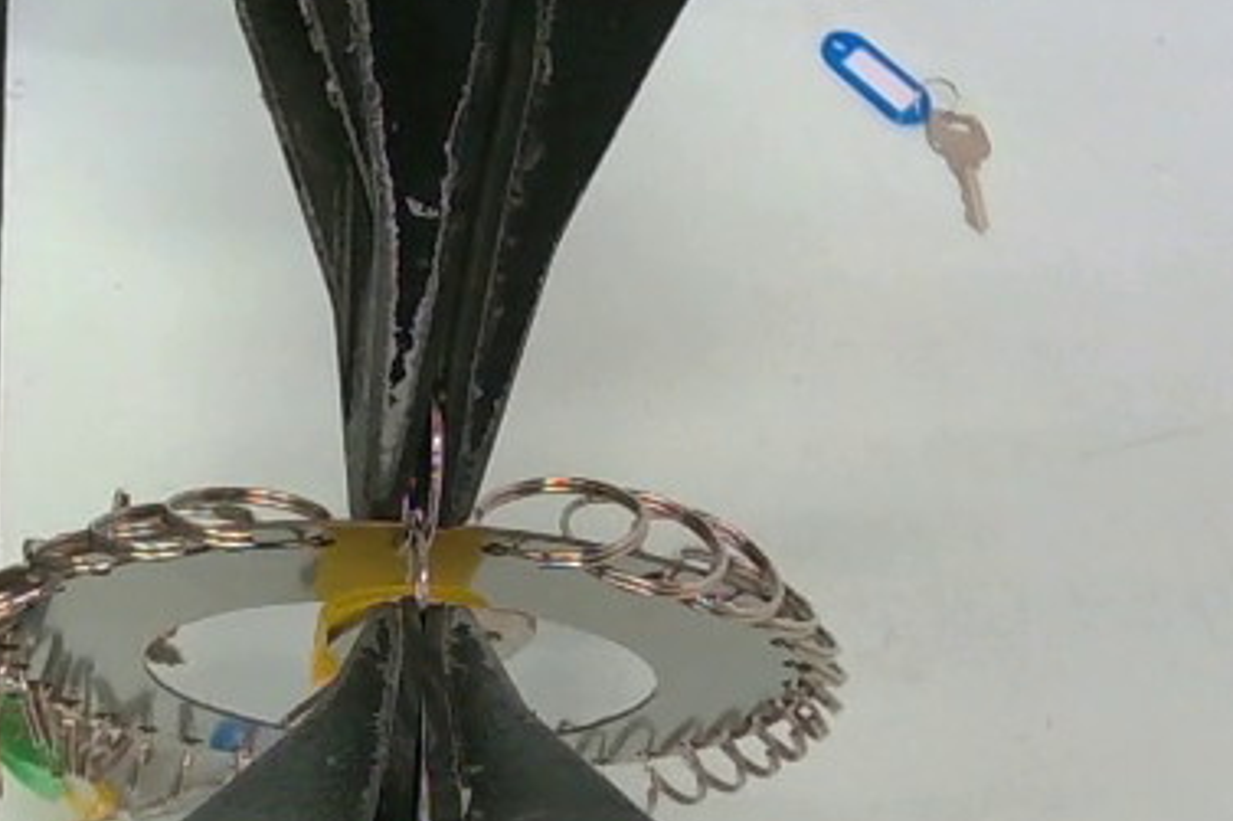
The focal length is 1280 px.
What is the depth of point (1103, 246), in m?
0.475
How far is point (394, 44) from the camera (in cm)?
12.7
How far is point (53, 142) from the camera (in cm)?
39.3
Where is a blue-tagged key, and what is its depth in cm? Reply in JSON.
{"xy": [851, 53], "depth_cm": 48.8}
